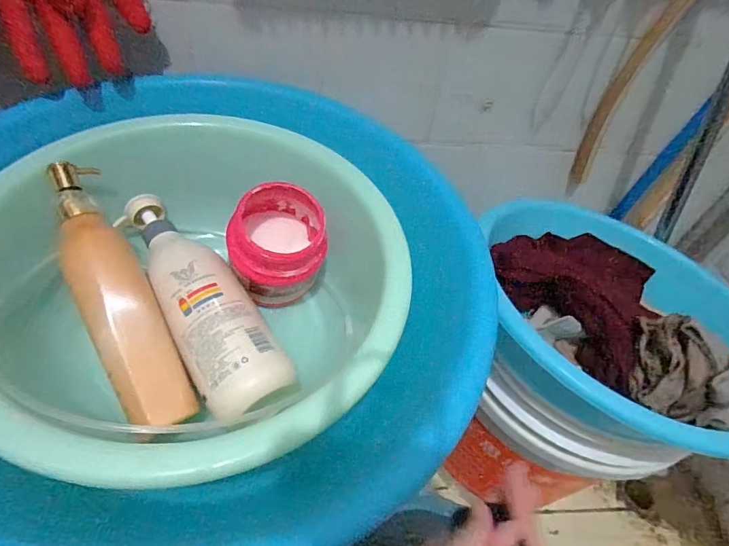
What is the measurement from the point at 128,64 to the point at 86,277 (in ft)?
0.75

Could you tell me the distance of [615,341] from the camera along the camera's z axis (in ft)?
1.59

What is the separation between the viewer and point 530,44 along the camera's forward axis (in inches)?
19.96

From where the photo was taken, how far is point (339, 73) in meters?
0.50

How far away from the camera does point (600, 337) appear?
50.2cm

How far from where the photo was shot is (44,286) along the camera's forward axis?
0.36 metres

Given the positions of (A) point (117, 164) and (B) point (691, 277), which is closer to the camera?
(A) point (117, 164)

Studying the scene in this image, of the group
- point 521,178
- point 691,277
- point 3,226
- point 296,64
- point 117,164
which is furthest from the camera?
point 521,178

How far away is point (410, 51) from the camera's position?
496 mm

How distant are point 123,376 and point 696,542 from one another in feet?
2.92

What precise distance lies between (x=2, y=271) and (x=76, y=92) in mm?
187

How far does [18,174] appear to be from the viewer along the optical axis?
0.34 meters

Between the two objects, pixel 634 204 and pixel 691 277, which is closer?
pixel 691 277

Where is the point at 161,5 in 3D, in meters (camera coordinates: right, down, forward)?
(-0.208, -0.273, 0.413)

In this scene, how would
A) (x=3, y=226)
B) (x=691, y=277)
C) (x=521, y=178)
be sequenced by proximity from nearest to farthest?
1. (x=3, y=226)
2. (x=691, y=277)
3. (x=521, y=178)

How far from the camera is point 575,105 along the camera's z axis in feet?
1.87

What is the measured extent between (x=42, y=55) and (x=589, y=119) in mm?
633

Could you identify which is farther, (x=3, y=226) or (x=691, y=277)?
(x=691, y=277)

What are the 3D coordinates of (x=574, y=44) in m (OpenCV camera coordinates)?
(0.247, -0.271, 0.511)

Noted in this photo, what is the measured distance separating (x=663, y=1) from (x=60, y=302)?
702mm

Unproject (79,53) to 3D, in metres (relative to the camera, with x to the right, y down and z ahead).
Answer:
(-0.268, -0.205, 0.373)

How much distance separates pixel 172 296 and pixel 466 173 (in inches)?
17.33

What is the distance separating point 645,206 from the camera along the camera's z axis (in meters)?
0.65
